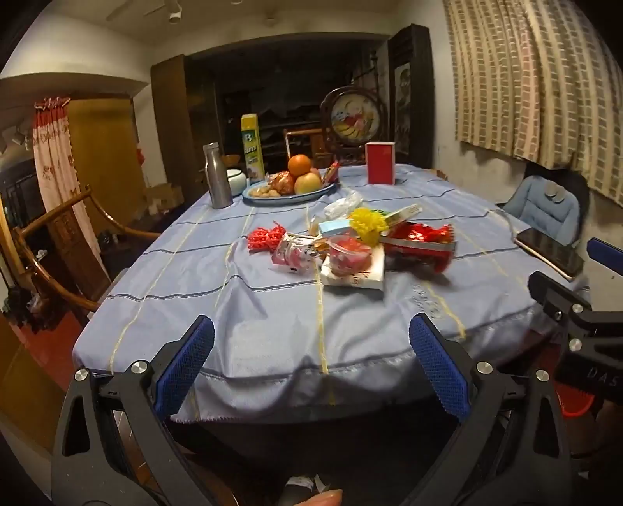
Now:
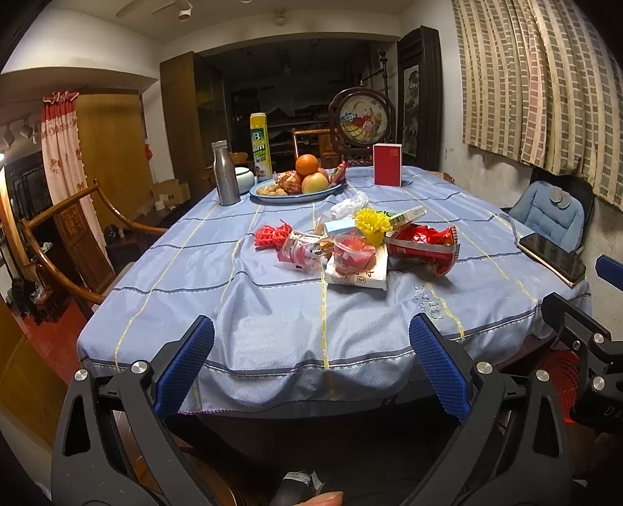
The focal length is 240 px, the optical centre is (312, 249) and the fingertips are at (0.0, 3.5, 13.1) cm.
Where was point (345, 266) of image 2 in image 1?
[340, 267]
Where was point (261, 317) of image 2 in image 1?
[257, 322]
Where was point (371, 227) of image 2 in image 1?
[366, 227]
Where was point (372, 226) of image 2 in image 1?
[367, 226]
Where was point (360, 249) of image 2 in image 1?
[356, 250]
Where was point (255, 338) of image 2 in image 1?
[251, 344]
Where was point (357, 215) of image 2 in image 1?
[351, 215]
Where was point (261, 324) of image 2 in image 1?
[257, 328]
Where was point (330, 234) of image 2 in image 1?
[324, 235]
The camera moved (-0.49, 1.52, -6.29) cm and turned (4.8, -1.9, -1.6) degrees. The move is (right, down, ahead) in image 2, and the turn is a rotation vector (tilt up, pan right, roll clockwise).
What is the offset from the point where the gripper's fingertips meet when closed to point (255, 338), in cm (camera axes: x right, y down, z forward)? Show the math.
In image 1: (251, 344)
Lens distortion: too large to triangulate
Depth by eye ≈ 24.2 cm
Right of the camera ≈ -6.2 cm
Down from the camera ≈ 9.7 cm
Offset = (right, down, depth) − fingertips = (-6.2, 9.7, 24.2) − (0.0, 3.5, 13.1) = (-6.2, 6.2, 11.1) cm
Is that point where the fingertips would close? no
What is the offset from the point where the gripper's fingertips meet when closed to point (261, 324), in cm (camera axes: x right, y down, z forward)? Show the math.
In image 1: (257, 328)
Lens distortion: too large to triangulate
Depth by eye ≈ 26.0 cm
Right of the camera ≈ -5.8 cm
Down from the camera ≈ 8.5 cm
Offset = (right, down, depth) − fingertips = (-5.8, 8.5, 26.0) − (0.0, 3.5, 13.1) = (-5.8, 5.0, 12.9) cm
Is that point where the fingertips would close? no
